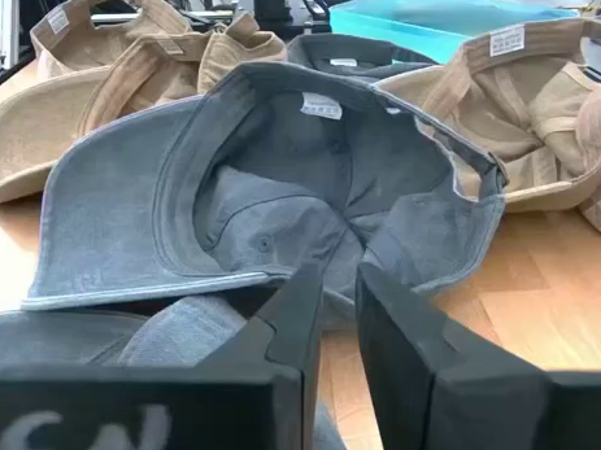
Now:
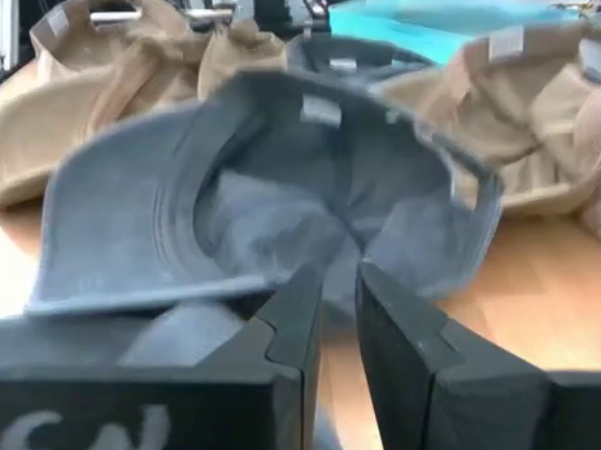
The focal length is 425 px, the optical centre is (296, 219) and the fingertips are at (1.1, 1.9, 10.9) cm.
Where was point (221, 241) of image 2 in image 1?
[220, 238]
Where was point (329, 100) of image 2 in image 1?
[329, 97]
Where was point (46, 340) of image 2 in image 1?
[43, 335]
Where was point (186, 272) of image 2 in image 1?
[185, 269]
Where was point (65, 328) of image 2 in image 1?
[62, 323]
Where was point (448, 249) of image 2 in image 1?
[449, 246]
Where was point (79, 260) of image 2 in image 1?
[78, 256]
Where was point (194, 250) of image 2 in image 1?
[193, 247]
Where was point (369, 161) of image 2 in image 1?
[370, 157]
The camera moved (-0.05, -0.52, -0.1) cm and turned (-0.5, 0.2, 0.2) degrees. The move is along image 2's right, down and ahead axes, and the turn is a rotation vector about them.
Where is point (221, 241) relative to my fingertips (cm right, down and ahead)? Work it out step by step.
In image 1: (220, 238)
Lens distortion: small
Corrected for the turn = (220, 238) rotated by (0.5, -0.2, -0.2) degrees = (219, 235)
Shift in y = 235 - 241 = -6 px, too small to triangulate
Depth by eye: about 27.4 cm
Right of the camera = (x - centre x) * depth / focal length = (221 - 296) * 27.4 / 425 = -4.8 cm
Down from the camera = (y - centre y) * depth / focal length = (241 - 219) * 27.4 / 425 = 1.4 cm
From the fingertips = (right, down, depth) - fingertips = (-4.8, 1.4, 27.4) - (1.1, 1.9, 10.9) = (-5.9, -0.5, 16.5) cm
Between the fingers? no
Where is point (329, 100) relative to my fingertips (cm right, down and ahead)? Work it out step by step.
In image 1: (329, 97)
Lens distortion: small
Corrected for the turn = (329, 97) rotated by (0.5, -0.2, -0.2) degrees = (327, 93)
Shift in y = 93 - 100 = -7 px, too small to triangulate
Depth by eye: about 26.4 cm
Right of the camera = (x - centre x) * depth / focal length = (329 - 296) * 26.4 / 425 = 2.0 cm
Down from the camera = (y - centre y) * depth / focal length = (100 - 219) * 26.4 / 425 = -7.4 cm
From the fingertips = (right, down, depth) - fingertips = (2.0, -7.4, 26.4) - (1.1, 1.9, 10.9) = (0.9, -9.3, 15.5) cm
Between the fingers? no
